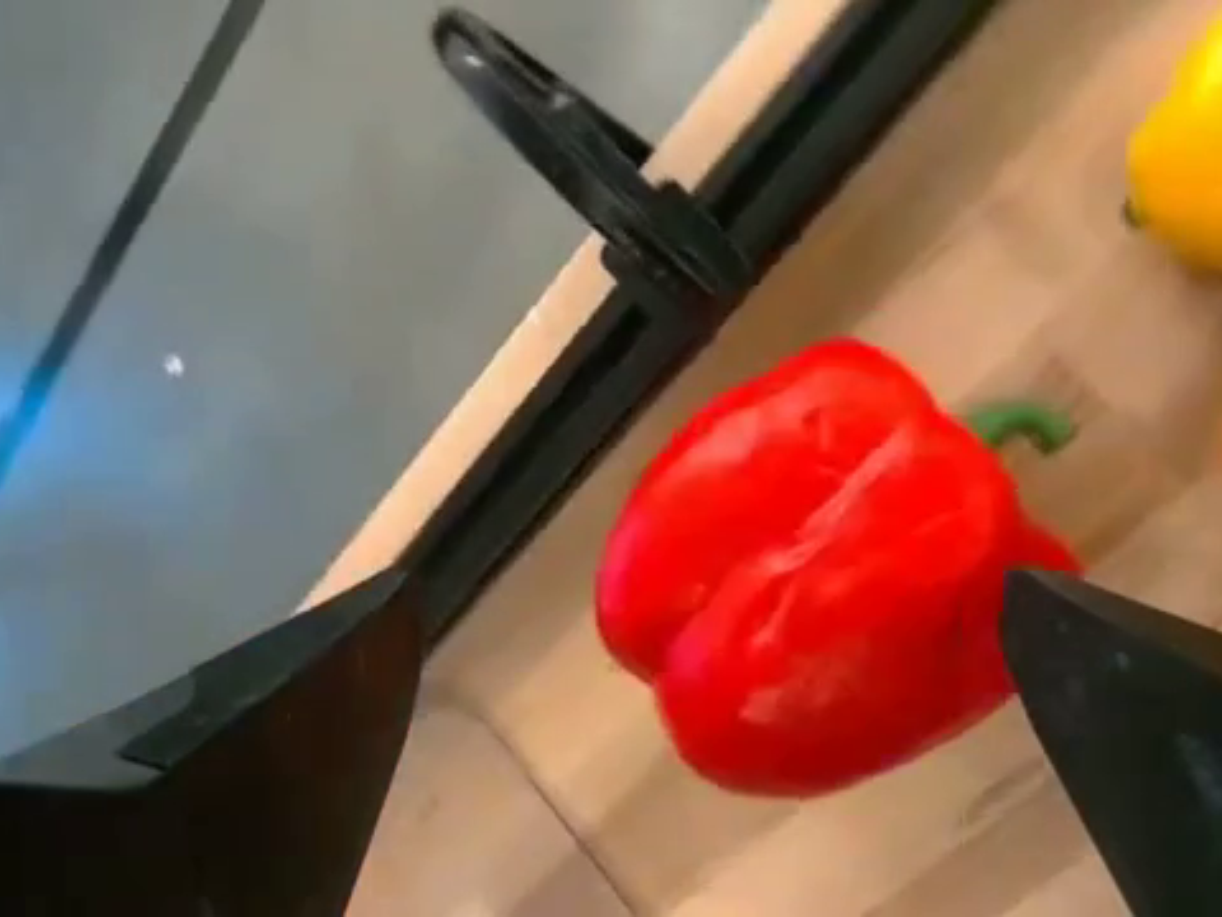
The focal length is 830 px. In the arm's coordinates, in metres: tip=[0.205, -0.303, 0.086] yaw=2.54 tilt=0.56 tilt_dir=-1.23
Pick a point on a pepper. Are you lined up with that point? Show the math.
Pepper: pixel (803, 574)
Where the gripper would land: (795, 572)
Gap right in the picture ~ 0.001 m
Gap up in the picture ~ 0.000 m
Picture right, in the arm's axes = (cos(yaw), sin(yaw)) = (cos(2.54), sin(2.54)) = (-0.824, 0.566)
Picture up, in the arm's axes = (-sin(yaw), cos(yaw)) = (-0.566, -0.824)
Move = gap right * picture right + gap up * picture up = 0.001 * (-0.824, 0.566) + 0.000 * (-0.566, -0.824) = (-0.001, 0.001) m
Goal = tip + move = (0.205, -0.303) + (-0.001, 0.001) = (0.204, -0.302) m
Length of the move = sqrt((-0.001)**2 + 0.001**2) = 0.001 m
Lined up (within 0.02 m)? 0.001 < 0.02, so yes
